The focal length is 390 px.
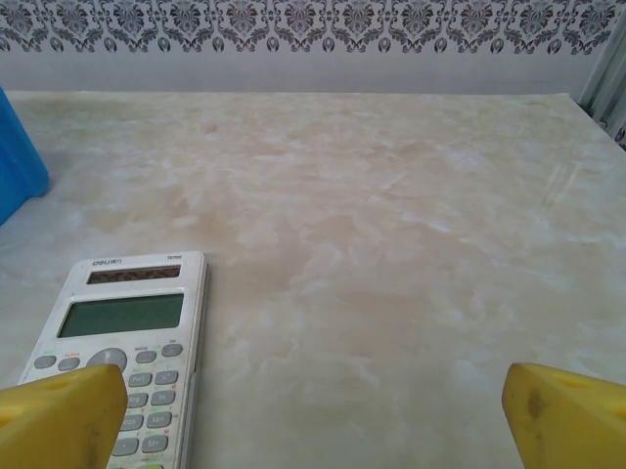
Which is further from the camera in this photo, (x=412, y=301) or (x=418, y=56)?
(x=418, y=56)

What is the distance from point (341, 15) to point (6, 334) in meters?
0.388

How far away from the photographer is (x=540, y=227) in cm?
26.3

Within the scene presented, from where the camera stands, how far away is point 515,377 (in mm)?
89

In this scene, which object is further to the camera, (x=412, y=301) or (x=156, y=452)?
(x=412, y=301)

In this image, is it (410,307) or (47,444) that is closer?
(47,444)

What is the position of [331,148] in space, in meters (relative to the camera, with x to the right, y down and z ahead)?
(0.016, -0.080, 0.338)

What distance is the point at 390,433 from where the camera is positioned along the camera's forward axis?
0.168 m

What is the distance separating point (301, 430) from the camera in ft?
0.556

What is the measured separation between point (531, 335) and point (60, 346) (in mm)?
239

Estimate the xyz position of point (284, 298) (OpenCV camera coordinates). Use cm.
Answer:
(-1.7, 3.4, 22.2)

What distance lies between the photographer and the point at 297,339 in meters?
0.202

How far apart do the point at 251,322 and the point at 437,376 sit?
99 millimetres

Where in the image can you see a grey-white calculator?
(121, 362)

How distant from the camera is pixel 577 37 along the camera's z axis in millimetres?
395

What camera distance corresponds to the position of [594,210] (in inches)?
10.84

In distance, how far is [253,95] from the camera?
41.6 centimetres
